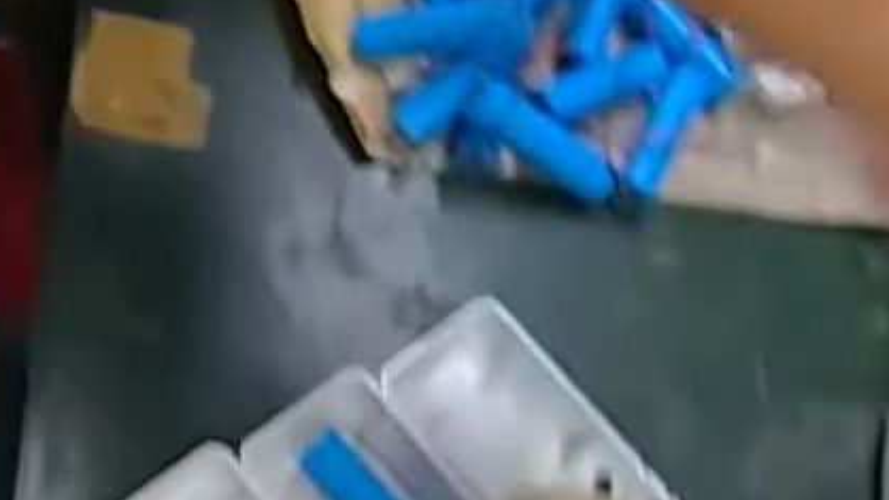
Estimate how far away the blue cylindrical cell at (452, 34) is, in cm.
36.8
